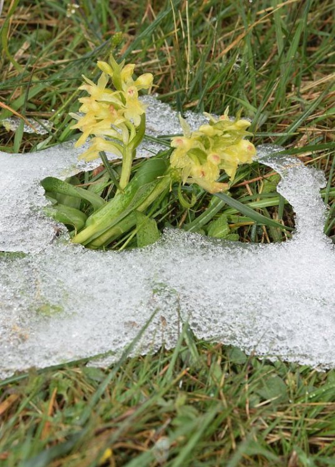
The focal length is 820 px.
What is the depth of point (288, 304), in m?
0.443
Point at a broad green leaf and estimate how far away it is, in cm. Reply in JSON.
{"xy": [72, 191], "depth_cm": 46.2}
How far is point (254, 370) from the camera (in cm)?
41.5
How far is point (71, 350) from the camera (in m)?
0.410
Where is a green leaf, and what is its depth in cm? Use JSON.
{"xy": [251, 212], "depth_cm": 45.9}
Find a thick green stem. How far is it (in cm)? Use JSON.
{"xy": [130, 216], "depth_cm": 45.4}
